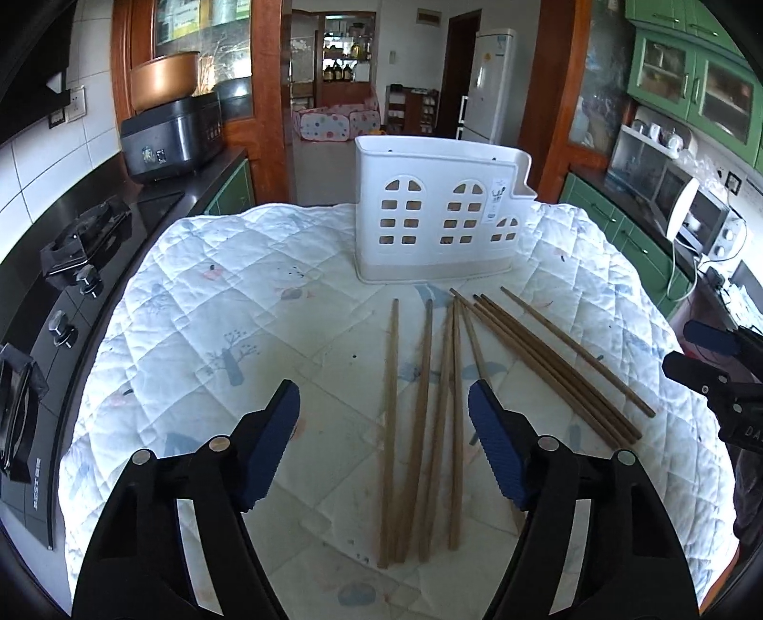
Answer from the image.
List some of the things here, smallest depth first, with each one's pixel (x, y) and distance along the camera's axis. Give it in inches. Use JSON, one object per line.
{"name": "wooden chopstick", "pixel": [404, 527], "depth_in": 6.0}
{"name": "wooden chopstick", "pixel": [519, 517], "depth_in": 6.1}
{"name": "wooden chopstick", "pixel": [457, 492], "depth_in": 6.7}
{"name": "wooden chopstick", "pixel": [585, 391], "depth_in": 8.9}
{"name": "white plastic basket", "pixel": [428, 209], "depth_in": 10.2}
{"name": "wooden chopstick", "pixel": [502, 333], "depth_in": 10.6}
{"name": "green kitchen cabinet", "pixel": [235, 197], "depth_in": 29.0}
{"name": "white refrigerator", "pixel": [482, 117], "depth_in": 65.3}

